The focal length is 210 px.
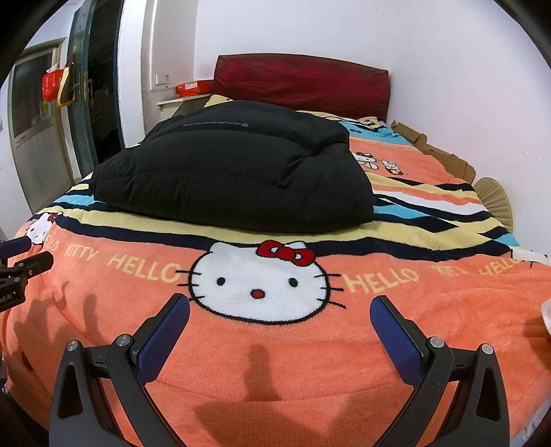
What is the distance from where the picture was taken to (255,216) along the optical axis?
0.287m

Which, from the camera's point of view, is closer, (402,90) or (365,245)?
(365,245)

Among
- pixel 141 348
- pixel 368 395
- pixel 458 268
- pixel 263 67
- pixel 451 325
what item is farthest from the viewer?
pixel 263 67

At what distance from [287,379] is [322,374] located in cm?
2.8

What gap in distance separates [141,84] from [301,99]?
48.32 inches

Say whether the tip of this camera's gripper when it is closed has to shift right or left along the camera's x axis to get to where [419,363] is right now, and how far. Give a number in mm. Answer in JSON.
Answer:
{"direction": "right", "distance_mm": 50}

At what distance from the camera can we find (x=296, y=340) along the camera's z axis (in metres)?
0.164

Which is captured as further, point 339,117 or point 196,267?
point 339,117

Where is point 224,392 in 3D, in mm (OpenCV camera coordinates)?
(-43, 120, 124)

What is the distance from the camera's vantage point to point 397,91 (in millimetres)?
1210

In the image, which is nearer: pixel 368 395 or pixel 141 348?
pixel 141 348

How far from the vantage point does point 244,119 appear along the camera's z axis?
320 mm

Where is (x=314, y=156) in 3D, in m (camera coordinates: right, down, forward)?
(0.058, -0.134, 0.345)

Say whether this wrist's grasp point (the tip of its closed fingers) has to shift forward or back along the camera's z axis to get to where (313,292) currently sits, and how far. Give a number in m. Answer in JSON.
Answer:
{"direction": "forward", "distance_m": 0.076}

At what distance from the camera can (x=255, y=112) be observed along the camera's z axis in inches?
13.52

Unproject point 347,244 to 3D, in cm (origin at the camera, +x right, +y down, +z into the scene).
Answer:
(9.0, 1.4, 27.7)

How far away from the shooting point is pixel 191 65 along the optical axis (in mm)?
1377

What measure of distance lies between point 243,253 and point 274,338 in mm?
125

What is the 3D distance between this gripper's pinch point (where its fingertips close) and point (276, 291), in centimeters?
7.9

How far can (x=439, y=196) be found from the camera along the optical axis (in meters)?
0.487

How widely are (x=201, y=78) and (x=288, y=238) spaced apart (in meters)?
2.040

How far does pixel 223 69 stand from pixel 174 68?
0.423 metres

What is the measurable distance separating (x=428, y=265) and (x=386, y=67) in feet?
6.237

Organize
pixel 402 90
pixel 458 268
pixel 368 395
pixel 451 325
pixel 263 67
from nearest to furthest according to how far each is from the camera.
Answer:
pixel 368 395, pixel 451 325, pixel 458 268, pixel 402 90, pixel 263 67

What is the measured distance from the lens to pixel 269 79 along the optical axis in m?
1.370

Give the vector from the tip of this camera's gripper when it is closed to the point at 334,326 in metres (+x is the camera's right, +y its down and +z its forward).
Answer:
(0.047, 0.046, 0.044)

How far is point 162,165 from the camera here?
275 millimetres
